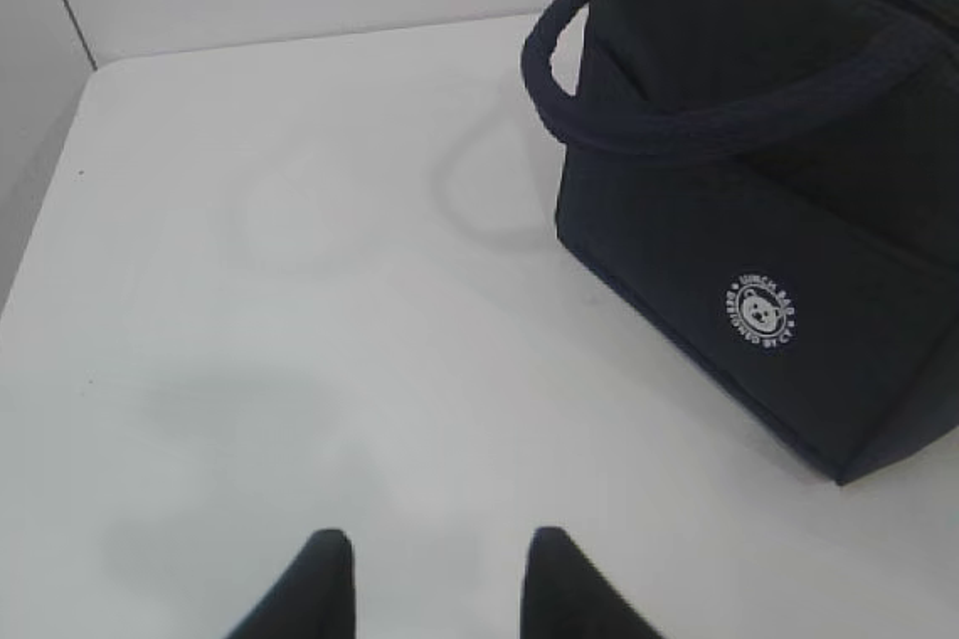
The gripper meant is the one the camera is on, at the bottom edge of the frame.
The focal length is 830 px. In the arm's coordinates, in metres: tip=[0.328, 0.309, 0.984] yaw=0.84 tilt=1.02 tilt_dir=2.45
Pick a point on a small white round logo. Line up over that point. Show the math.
Small white round logo: pixel (759, 308)
Going straight down, the gripper lands: below the image
Gap right in the image ≈ 0.130 m
Gap up in the image ≈ 0.195 m
Image right, in the arm's axes = (cos(yaw), sin(yaw)) = (cos(0.84), sin(0.84)) = (0.667, 0.745)
Image up, in the arm's axes = (-sin(yaw), cos(yaw)) = (-0.745, 0.667)
Move = gap right × image right + gap up × image up = 0.130 × (0.667, 0.745) + 0.195 × (-0.745, 0.667) = (-0.059, 0.227) m
New position = tip + move = (0.328, 0.309) + (-0.059, 0.227) = (0.269, 0.536) m
Length of the move = √((-0.059)² + 0.227²) = 0.235 m
Lined up before moving (within 0.02 m)? 0.235 ≥ 0.02, so no
